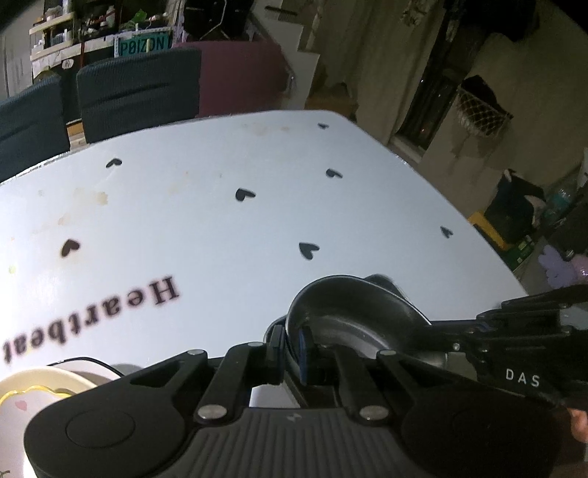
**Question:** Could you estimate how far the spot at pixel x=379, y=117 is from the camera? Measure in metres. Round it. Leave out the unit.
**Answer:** 2.40

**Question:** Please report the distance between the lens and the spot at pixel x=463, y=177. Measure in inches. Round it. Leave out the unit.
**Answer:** 75

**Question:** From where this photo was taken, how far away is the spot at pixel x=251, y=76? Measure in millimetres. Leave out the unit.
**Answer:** 1560

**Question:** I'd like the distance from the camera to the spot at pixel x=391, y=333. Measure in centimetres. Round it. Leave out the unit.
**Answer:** 19

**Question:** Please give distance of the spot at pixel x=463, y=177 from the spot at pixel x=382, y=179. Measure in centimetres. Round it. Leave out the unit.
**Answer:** 202

